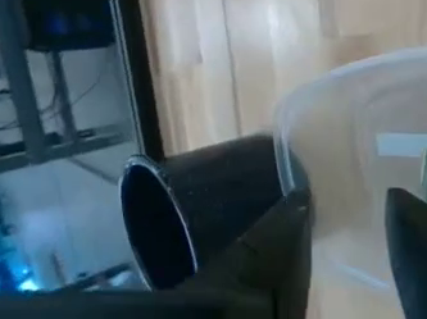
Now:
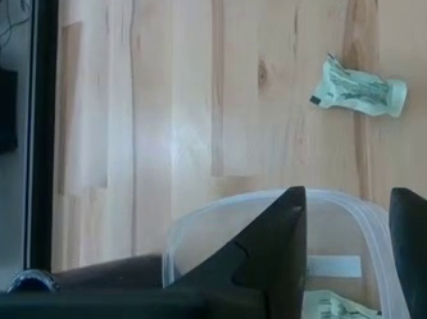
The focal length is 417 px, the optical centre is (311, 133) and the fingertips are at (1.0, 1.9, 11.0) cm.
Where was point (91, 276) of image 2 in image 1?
[197, 163]
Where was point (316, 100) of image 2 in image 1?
out of view
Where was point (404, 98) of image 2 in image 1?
out of view
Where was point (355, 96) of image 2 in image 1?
out of view
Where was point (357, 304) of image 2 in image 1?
out of view
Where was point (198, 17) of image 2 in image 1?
out of view
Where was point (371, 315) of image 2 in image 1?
out of view
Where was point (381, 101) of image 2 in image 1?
out of view
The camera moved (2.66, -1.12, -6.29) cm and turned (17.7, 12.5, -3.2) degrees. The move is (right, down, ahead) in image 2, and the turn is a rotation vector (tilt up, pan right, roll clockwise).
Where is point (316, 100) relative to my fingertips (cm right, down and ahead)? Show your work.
In image 1: out of view, so can't triangulate
Estimated depth ≈ 25.0 cm
Right of the camera = (x - centre x) · depth / focal length = (316 - 311) · 25.0 / 417 = 0.3 cm
Down from the camera = (y - centre y) · depth / focal length = (100 - 133) · 25.0 / 417 = -2.0 cm
From the fingertips = (right, down, depth) - fingertips = (0.3, -2.0, 25.0) - (1.0, 1.9, 11.0) = (-0.7, -3.9, 14.0) cm
Would the fingertips close on that exact spot? no
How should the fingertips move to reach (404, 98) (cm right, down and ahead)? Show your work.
In image 1: out of view, so can't triangulate
Estimated depth ≈ 20.6 cm
Right of the camera = (x - centre x) · depth / focal length = (404 - 311) · 20.6 / 417 = 4.6 cm
Down from the camera = (y - centre y) · depth / focal length = (98 - 133) · 20.6 / 417 = -1.7 cm
From the fingertips = (right, down, depth) - fingertips = (4.6, -1.7, 20.6) - (1.0, 1.9, 11.0) = (3.6, -3.6, 9.6) cm
Would the fingertips close on that exact spot? no
